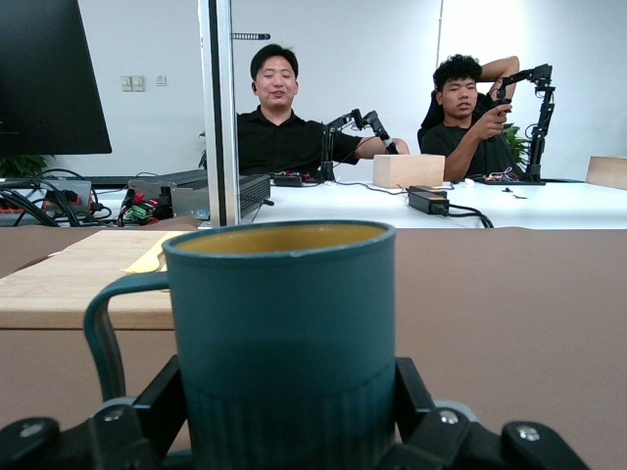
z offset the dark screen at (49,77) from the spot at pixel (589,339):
0.623m
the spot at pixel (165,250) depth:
0.111m
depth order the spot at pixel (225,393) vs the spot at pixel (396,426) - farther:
The spot at pixel (396,426)
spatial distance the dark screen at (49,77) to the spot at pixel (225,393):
1.105m
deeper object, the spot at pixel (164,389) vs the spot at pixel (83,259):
The spot at pixel (83,259)
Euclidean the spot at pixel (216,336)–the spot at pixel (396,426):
0.076m
